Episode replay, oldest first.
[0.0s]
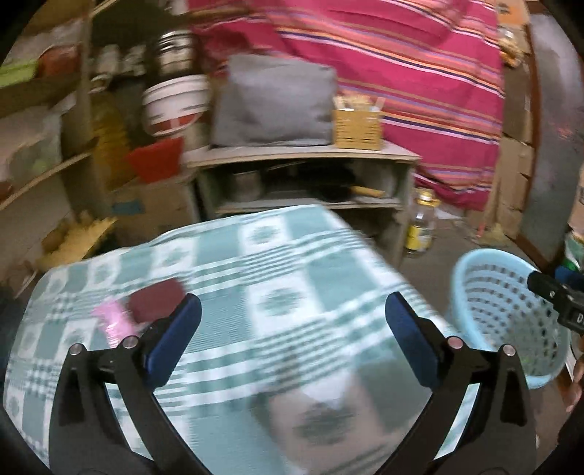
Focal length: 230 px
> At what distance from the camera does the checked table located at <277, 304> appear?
Approx. 25.8 centimeters.
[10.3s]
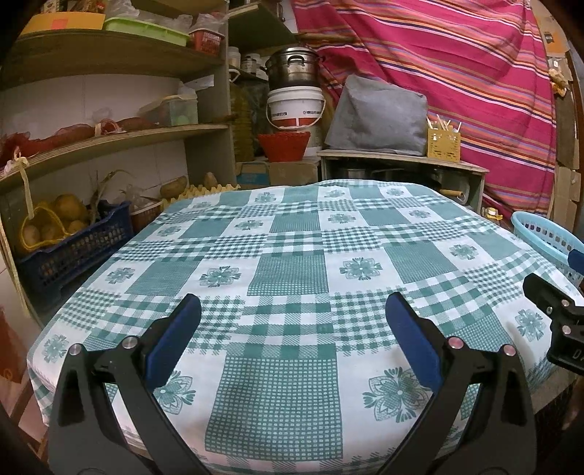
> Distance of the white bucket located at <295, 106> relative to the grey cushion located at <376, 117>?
Approx. 39.4 centimeters.
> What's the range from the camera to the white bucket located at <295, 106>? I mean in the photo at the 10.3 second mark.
Approx. 98.8 centimeters.
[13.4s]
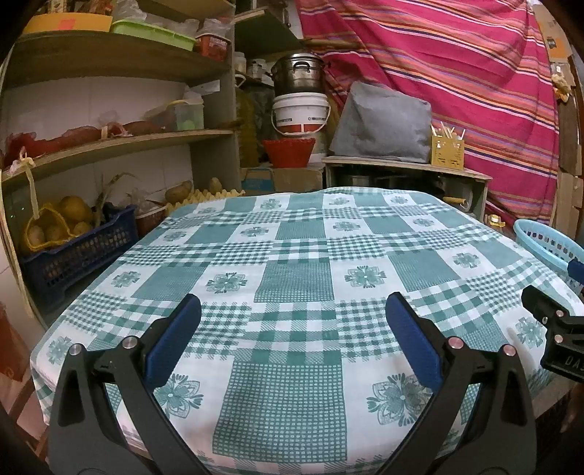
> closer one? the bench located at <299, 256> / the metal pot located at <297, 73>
The bench.
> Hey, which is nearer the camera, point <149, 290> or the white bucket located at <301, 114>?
Point <149, 290>.
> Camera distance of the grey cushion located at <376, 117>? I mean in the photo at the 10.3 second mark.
Approx. 85.2 centimeters.
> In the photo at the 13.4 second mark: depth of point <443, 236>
Approx. 32.4 centimeters.
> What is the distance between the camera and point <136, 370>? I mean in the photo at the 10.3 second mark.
Approx. 5.0 centimeters.
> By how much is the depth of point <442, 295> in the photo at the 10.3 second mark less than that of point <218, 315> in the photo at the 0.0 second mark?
6.3 centimeters.
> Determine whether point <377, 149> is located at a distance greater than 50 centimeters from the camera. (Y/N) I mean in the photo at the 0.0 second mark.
Y.
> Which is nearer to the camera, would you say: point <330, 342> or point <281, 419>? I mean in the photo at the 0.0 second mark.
Point <281, 419>.
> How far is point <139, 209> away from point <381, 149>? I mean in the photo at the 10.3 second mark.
Approx. 97.3 centimeters.
